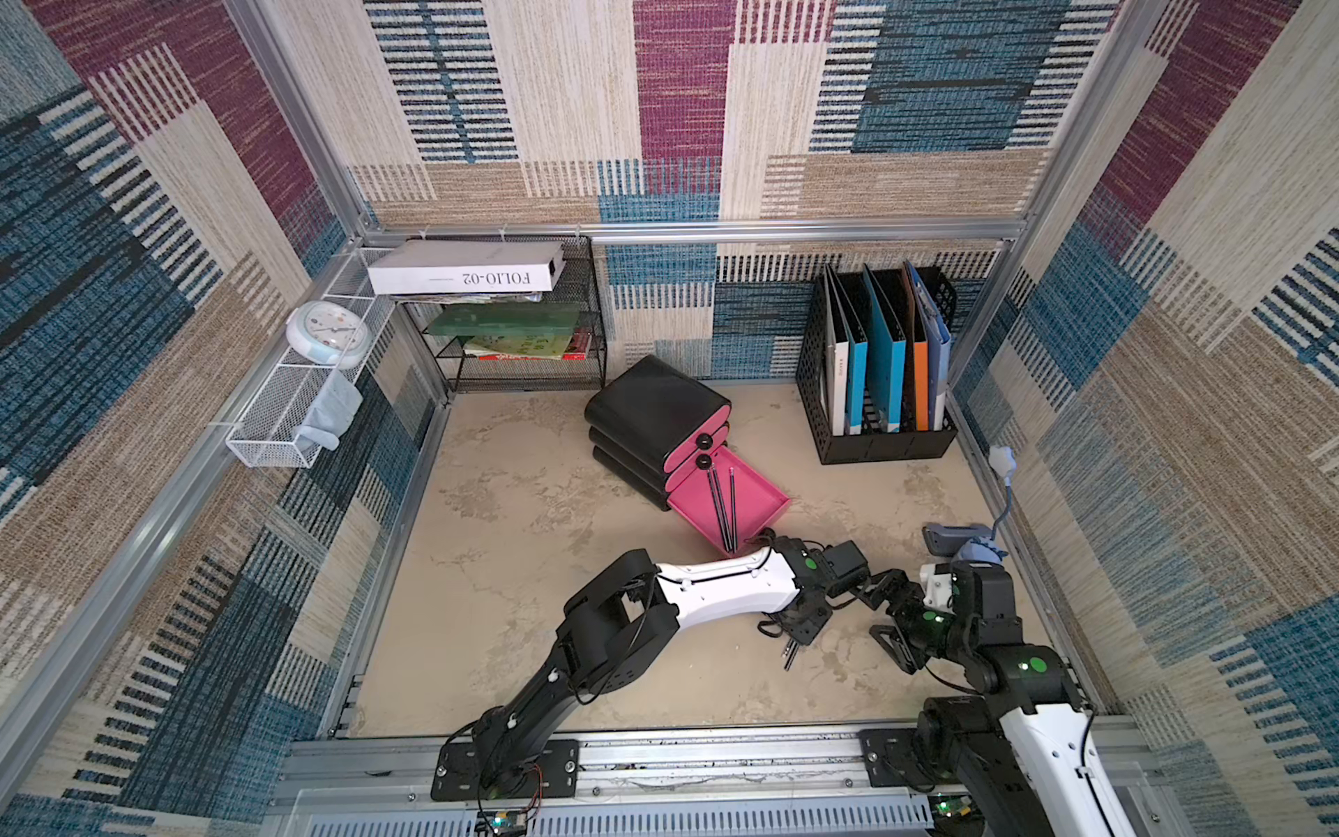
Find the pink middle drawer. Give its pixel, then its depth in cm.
(686, 467), 94.8 cm
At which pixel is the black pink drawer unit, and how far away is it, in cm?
(671, 448), 88.5 cm
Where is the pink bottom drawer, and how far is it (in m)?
(759, 499), 1.019 m
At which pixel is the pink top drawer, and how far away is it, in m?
(704, 432), 0.924 m
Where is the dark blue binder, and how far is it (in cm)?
(935, 328), 90.0 cm
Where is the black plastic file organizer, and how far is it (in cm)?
(867, 376), 92.0 cm
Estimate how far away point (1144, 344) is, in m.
0.743
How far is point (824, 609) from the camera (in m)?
0.783
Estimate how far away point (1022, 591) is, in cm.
91.9
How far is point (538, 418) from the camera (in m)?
1.175
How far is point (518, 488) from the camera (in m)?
1.063
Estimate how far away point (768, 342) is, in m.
1.198
